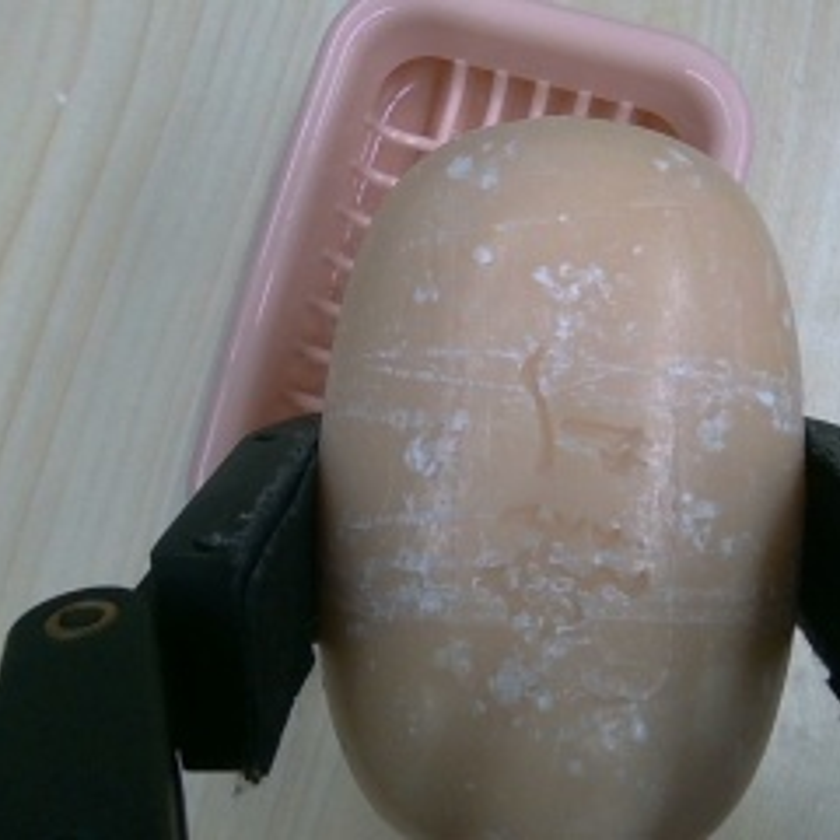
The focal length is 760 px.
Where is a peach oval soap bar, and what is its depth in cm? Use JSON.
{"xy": [561, 449], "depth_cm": 7.3}
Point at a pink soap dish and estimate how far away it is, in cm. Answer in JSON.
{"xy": [439, 68], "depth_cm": 15.5}
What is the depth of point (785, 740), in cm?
16.4
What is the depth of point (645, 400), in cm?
7.4
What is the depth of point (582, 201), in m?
0.078
